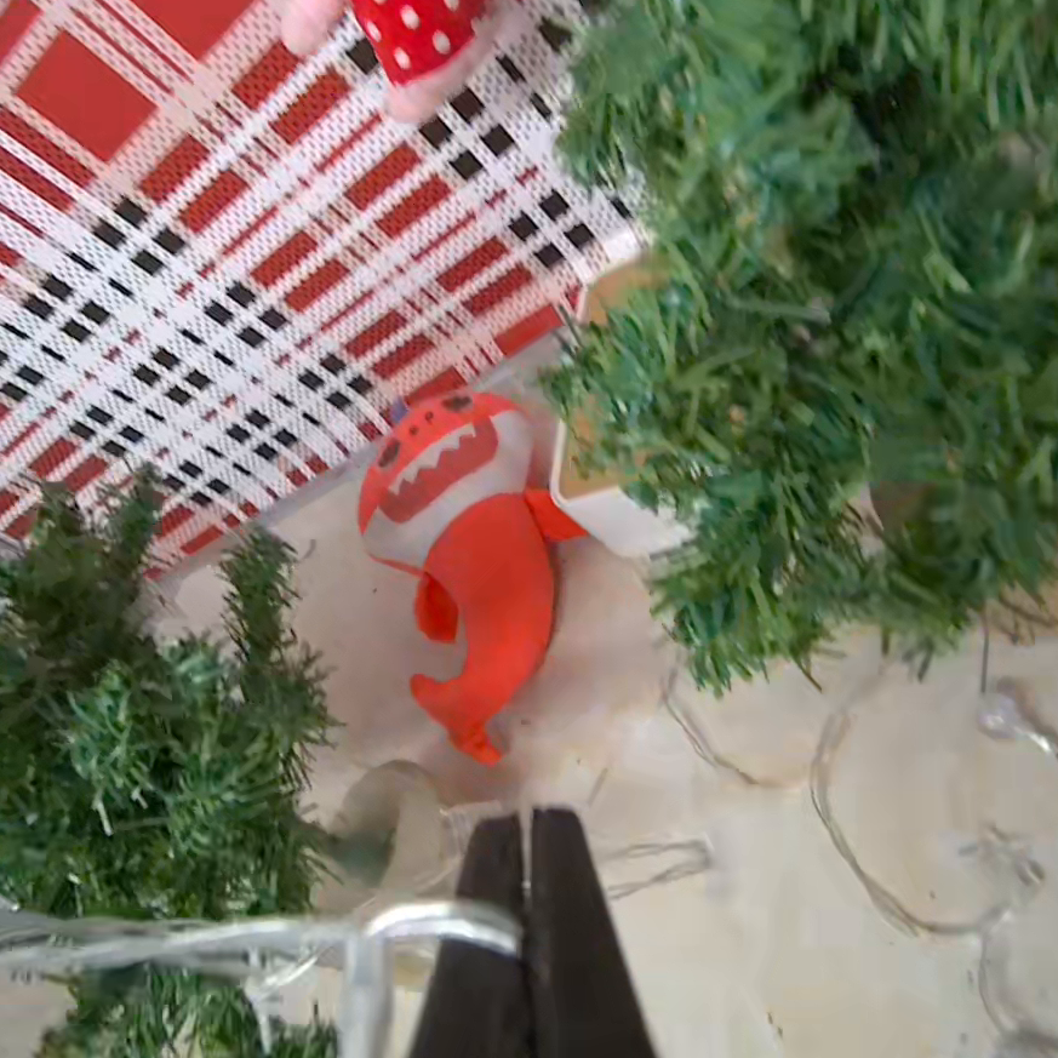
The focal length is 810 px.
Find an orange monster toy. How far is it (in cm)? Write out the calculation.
Position in the image: (458, 520)
Endpoints: (429, 400), (521, 685)
Apparent size = sqrt((521 - 429)^2 + (685 - 400)^2) = 299 px
Physical size: about 18.1 cm
Distance = focal length * physical size / apparent size = 810 * 18.1 / 299 = 49.0 cm
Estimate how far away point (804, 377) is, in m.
0.183
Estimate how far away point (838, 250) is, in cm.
17.4
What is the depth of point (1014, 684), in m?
0.319
